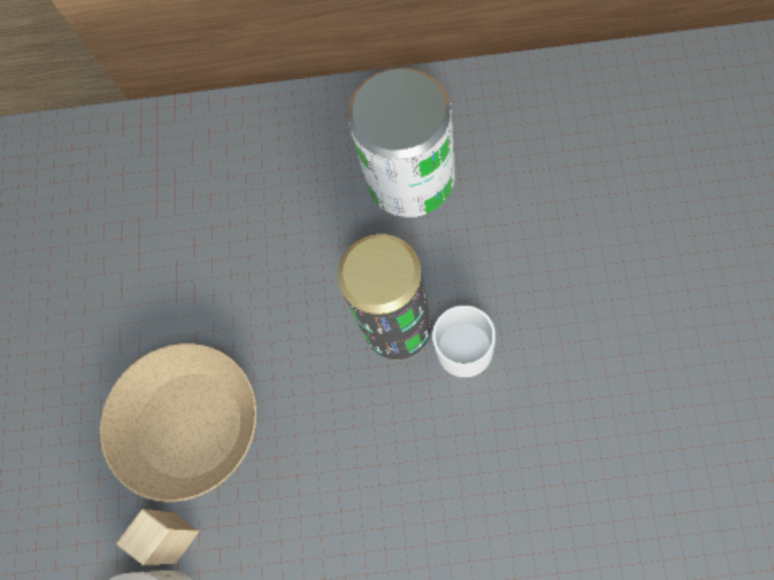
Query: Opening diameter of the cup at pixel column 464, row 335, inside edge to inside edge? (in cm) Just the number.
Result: 4.2
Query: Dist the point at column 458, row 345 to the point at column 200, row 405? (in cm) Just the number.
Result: 20.3
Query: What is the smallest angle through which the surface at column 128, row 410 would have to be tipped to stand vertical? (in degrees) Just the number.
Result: 39
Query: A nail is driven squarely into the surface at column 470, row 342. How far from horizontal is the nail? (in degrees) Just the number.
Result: 90
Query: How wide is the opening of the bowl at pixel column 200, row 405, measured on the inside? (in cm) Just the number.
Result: 11.2
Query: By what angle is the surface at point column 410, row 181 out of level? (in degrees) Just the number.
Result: 90
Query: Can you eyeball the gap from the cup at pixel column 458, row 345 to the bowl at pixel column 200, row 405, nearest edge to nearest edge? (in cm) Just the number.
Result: 13.7
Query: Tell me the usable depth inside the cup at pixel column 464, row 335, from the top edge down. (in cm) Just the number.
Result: 3.9
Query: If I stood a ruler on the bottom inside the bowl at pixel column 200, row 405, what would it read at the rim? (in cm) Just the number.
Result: 2.3
